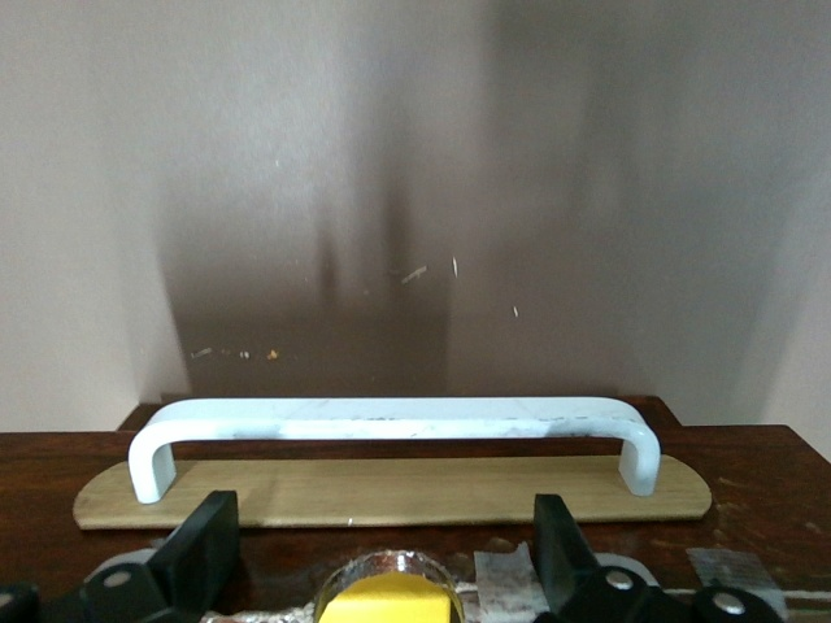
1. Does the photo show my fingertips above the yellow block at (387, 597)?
Yes.
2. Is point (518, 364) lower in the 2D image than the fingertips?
No.
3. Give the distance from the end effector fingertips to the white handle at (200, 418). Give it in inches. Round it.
3 in, roughly.
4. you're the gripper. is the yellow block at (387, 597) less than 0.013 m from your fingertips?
No.
